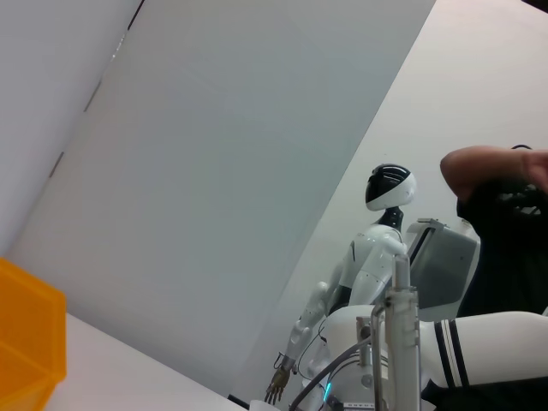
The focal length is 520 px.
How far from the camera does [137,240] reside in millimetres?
800

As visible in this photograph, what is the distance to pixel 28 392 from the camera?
1.298 ft

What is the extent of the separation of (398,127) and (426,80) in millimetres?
300

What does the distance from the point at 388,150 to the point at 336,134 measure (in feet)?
6.946

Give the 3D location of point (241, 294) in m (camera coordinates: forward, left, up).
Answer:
(0.795, 0.040, -0.133)

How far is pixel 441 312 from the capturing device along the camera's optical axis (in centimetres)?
187.9

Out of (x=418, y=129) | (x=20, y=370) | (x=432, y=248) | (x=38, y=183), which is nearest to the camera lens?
(x=20, y=370)

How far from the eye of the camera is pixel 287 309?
99.05 inches

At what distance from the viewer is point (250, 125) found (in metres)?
0.801

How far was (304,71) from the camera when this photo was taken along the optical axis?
80.0cm

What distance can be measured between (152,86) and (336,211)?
6.374 feet

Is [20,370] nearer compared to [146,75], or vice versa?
[20,370]

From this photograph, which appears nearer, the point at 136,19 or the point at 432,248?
the point at 136,19

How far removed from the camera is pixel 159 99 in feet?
2.633

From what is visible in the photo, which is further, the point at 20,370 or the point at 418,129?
the point at 418,129

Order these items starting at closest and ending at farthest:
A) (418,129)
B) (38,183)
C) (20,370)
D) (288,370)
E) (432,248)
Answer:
(20,370), (38,183), (432,248), (288,370), (418,129)

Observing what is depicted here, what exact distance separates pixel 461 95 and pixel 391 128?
1.373 ft

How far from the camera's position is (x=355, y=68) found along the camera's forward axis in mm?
799

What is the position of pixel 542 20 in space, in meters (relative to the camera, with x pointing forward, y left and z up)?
(2.891, -1.510, 1.030)

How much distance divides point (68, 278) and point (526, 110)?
275.4 cm

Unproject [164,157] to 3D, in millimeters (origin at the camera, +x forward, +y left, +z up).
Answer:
(802, 158, 77)

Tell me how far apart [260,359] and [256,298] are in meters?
1.797

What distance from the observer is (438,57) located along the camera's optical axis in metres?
2.863
